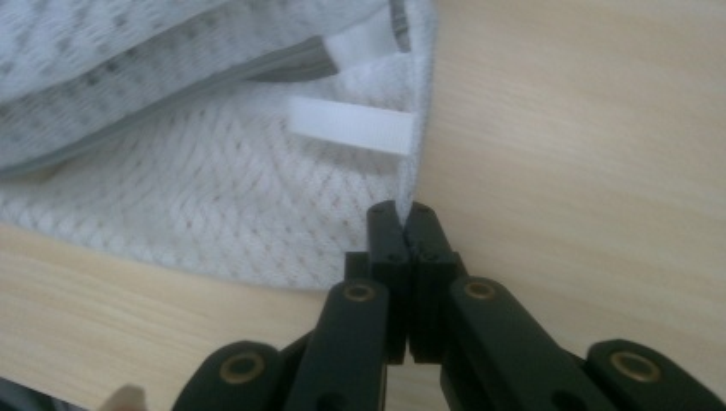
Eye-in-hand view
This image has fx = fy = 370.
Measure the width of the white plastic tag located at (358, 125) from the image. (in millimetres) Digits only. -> 14
